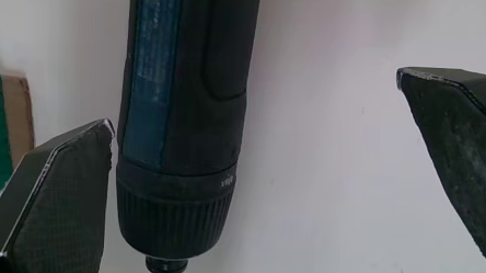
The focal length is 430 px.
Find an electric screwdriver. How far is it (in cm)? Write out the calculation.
Location: (189, 46)
Edges: (127, 47), (250, 56)
Apparent size = √((250 − 127)² + (56 − 47)²) = 123 px
True size ≈ 3.4 cm
Depth = focal length × true size ÷ apparent size = 430 × 3.4 ÷ 123 = 11.9 cm
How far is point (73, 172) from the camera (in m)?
0.082
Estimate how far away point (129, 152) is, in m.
0.123
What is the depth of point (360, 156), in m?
0.142
